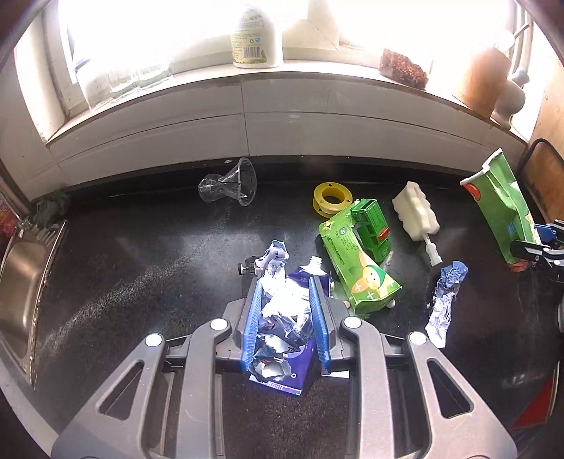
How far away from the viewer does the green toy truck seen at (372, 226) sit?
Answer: 23.0cm
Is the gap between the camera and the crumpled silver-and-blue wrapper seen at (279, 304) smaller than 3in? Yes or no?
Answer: No
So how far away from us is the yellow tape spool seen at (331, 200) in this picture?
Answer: 32.0cm
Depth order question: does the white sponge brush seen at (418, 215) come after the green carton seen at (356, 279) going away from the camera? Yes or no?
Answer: Yes
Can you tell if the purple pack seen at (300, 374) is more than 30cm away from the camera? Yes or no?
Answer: No
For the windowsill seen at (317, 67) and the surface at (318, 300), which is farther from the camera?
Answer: The windowsill seen at (317, 67)
